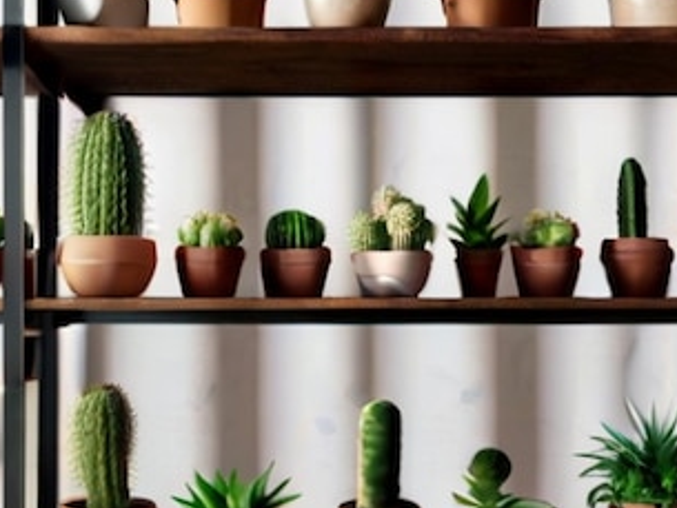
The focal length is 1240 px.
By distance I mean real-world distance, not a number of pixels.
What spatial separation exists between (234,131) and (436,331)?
17.5 inches

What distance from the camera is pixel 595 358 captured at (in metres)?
1.97

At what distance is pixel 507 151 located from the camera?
6.38ft

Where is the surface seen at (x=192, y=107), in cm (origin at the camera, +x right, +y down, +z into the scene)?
(-23, -23, 193)

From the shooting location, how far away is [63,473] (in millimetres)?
1943

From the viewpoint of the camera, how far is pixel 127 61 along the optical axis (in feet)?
5.37

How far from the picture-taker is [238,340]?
1956 mm

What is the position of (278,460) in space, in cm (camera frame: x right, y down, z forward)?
(-9, 32, 196)

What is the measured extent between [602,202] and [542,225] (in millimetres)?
353

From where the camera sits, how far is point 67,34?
150 cm

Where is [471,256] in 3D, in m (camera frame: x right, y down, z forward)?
(0.17, 0.00, 1.63)

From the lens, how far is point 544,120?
6.38ft

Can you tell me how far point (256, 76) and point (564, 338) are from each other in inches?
25.4

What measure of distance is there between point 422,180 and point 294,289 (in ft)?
1.36

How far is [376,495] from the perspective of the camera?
1.61m

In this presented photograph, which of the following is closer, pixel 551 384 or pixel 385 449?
pixel 385 449

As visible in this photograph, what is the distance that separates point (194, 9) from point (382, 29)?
242 mm

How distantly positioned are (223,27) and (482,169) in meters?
0.57

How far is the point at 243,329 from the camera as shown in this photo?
1.96 meters

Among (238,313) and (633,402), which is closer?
(238,313)

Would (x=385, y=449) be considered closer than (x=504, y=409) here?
Yes
